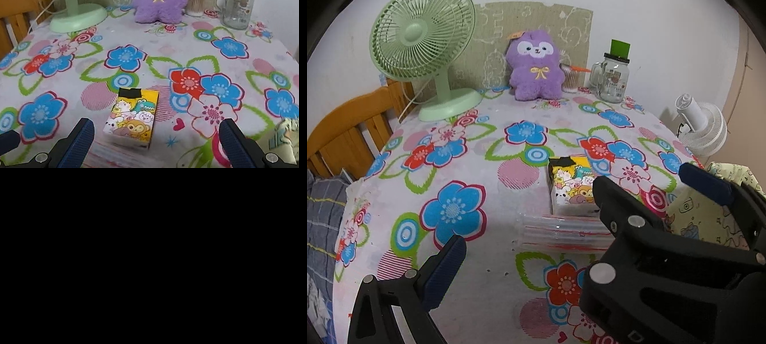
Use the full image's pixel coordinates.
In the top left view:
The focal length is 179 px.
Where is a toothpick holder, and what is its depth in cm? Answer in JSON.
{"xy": [195, 3], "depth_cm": 45.6}
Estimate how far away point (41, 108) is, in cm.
22.0
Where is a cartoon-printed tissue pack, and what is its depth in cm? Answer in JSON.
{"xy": [133, 119], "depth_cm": 18.7}
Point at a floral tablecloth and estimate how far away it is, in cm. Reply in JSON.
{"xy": [215, 54], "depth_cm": 33.4}
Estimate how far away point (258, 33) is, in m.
0.421
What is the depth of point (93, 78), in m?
0.274
